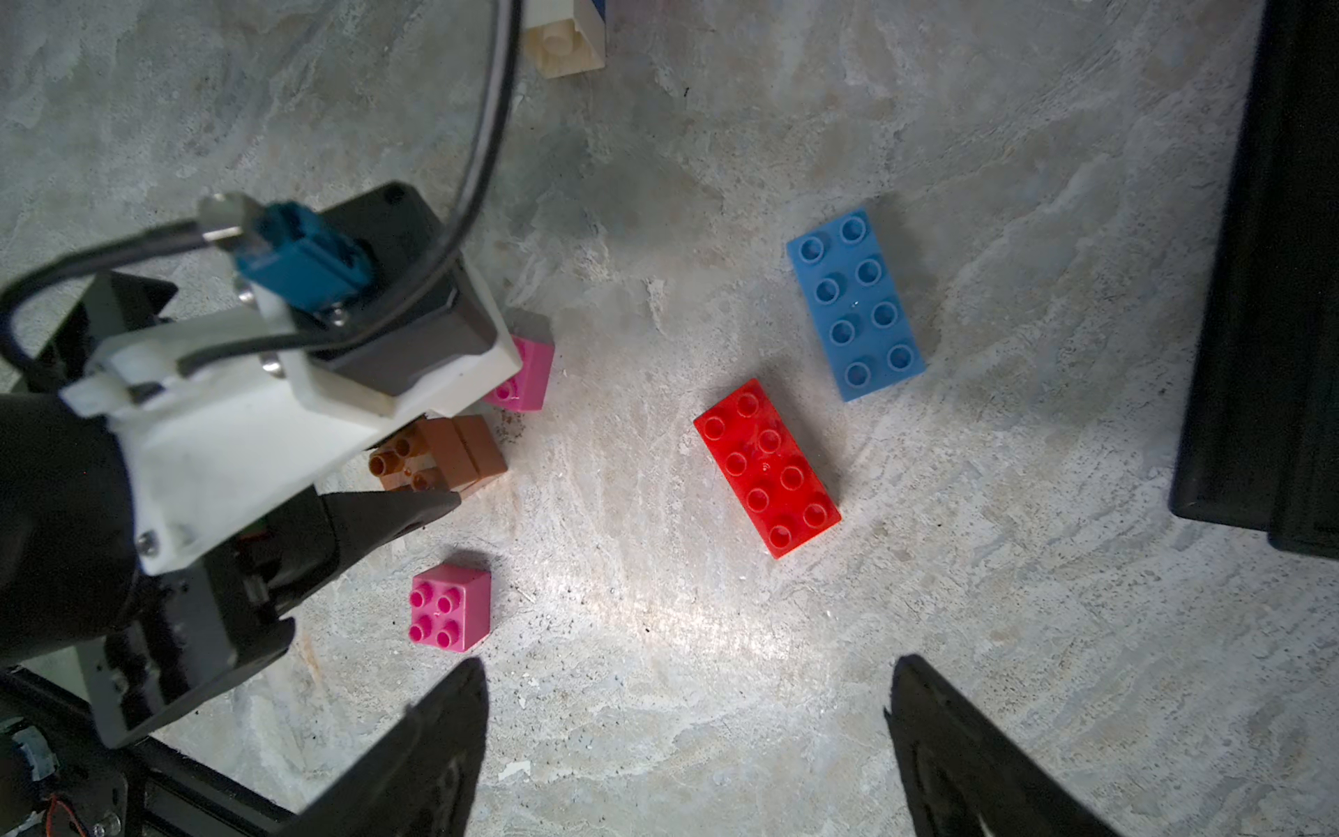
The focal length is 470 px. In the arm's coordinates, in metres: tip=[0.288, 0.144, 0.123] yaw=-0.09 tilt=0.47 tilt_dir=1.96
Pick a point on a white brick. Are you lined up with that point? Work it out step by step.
White brick: pixel (565, 38)
Going straight down, the gripper lands at: (745, 520)
Offset right in the image ~ -0.076 m
Offset up in the image ~ 0.191 m
Image right, in the arm's axes = (cos(yaw), sin(yaw)) = (cos(-0.09), sin(-0.09)) = (0.996, -0.090)
Image up, in the arm's axes = (-sin(yaw), cos(yaw)) = (0.090, 0.996)
Move = offset right * image right + offset up * image up = -0.076 * (0.996, -0.090) + 0.191 * (0.090, 0.996) = (-0.059, 0.197) m
Target = tip + move = (0.288, 0.144) + (-0.059, 0.197) = (0.229, 0.341) m
Length of the move = sqrt((-0.059)**2 + 0.197**2) = 0.206 m
Lined up (within 0.02 m)? 0.206 >= 0.02, so no
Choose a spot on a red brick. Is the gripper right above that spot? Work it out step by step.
Red brick: pixel (765, 466)
Going straight down, the gripper lands at: (745, 520)
Offset right in the image ~ 0.010 m
Offset up in the image ~ 0.026 m
Image right, in the arm's axes = (cos(yaw), sin(yaw)) = (cos(-0.09), sin(-0.09)) = (0.996, -0.090)
Image up, in the arm's axes = (-sin(yaw), cos(yaw)) = (0.090, 0.996)
Move = offset right * image right + offset up * image up = 0.010 * (0.996, -0.090) + 0.026 * (0.090, 0.996) = (0.012, 0.025) m
Target = tip + move = (0.288, 0.144) + (0.012, 0.025) = (0.300, 0.169) m
Length of the move = sqrt(0.012**2 + 0.025**2) = 0.028 m
Lined up (within 0.02 m)? 0.028 >= 0.02, so no
